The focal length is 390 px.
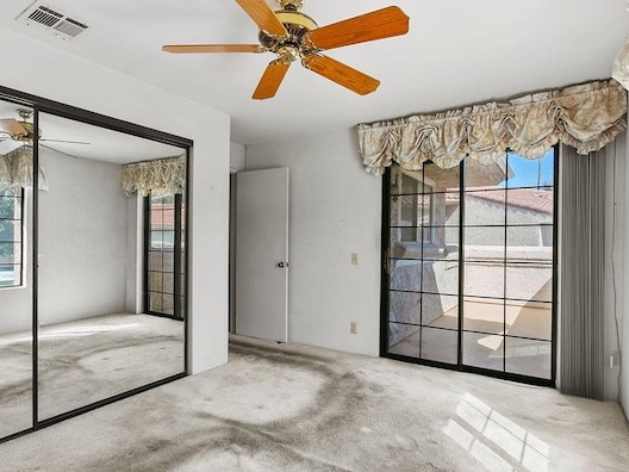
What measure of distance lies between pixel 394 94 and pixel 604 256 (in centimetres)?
203

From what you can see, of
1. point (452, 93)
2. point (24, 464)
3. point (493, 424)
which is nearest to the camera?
point (24, 464)

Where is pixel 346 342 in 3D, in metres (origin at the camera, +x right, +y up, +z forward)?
(0.33, -1.13, 4.10)

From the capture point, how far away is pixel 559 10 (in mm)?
1978

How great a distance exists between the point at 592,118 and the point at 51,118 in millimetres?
3718

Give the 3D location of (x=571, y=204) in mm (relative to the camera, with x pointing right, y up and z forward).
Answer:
(1996, 246, 3011)

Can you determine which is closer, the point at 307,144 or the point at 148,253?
the point at 148,253

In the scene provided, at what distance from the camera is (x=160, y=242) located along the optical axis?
10.5ft

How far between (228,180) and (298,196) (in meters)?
0.96

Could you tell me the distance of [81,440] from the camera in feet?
7.47

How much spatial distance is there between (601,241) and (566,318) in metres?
0.64

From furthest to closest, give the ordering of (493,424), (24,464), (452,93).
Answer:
(452,93) > (493,424) > (24,464)

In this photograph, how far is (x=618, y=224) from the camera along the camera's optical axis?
2874 mm

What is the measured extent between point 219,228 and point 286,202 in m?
1.02

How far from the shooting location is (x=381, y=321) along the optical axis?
391 cm

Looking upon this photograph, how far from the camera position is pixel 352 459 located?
212 cm

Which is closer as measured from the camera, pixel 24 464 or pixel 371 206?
pixel 24 464

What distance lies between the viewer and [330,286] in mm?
4210

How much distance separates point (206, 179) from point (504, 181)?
2640 mm

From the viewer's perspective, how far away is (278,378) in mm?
3310

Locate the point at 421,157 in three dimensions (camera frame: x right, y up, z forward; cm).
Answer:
(99, 72, 358)

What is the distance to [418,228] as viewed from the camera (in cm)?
378

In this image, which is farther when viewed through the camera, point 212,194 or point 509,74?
point 212,194
